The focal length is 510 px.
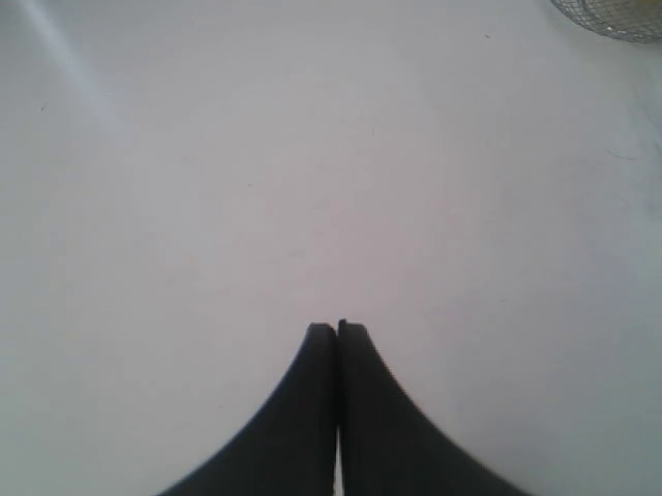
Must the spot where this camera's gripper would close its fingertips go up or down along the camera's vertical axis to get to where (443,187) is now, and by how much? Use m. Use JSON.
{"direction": "up", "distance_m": 0.053}

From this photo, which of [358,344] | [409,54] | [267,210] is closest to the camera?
[358,344]

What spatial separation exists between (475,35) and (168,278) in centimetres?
27.4

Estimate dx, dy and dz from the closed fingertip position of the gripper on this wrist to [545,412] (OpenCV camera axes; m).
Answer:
(0.083, 0.041, 0.081)

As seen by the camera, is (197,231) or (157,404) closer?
(157,404)

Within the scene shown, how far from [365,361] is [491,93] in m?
0.28

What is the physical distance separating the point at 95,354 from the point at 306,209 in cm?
13.4

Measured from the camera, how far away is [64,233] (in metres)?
0.33

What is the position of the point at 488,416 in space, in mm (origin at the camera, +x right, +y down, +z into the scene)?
(63, 76, 203)

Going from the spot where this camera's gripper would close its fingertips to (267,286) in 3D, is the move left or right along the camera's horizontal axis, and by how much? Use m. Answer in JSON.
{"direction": "left", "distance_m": 0.034}

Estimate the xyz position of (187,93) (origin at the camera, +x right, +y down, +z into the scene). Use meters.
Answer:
(-0.112, -0.104, 0.404)

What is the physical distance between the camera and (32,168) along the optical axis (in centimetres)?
37.9

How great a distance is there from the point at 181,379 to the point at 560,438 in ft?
0.54

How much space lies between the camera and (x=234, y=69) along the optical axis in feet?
1.35

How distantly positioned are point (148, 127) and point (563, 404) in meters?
0.33

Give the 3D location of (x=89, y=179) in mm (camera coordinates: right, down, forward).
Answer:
(-167, -32, 357)

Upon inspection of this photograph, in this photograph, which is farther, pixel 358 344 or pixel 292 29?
pixel 292 29

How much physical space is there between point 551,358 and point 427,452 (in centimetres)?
16.7

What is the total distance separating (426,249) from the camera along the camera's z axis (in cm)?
26.1

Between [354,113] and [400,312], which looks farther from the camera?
[354,113]

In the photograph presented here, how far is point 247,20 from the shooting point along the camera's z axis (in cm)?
46.1

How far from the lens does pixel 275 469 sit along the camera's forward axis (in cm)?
6.4

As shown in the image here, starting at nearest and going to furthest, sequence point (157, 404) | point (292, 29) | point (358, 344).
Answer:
point (358, 344) < point (157, 404) < point (292, 29)

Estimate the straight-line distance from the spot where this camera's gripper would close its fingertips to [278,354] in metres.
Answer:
0.13

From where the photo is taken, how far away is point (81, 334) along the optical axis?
270 millimetres

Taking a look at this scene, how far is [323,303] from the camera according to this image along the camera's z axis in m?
0.25

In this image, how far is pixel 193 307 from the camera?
10.52 inches
